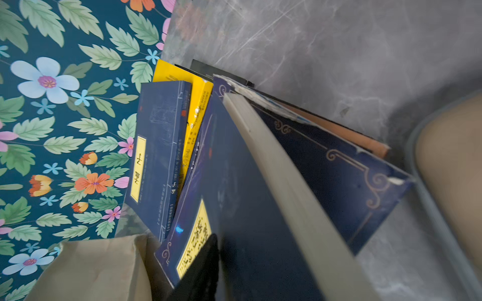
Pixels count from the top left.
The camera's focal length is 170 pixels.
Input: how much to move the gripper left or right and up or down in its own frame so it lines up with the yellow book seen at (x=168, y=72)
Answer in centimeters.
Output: 11.2 cm to the left and 7.0 cm up.
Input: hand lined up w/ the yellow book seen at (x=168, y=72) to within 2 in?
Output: No.
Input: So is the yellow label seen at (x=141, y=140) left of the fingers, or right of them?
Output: Left.
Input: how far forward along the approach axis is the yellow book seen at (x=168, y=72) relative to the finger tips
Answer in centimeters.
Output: 18.6 cm.
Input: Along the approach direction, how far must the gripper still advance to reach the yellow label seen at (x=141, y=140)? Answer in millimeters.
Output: 165 mm.
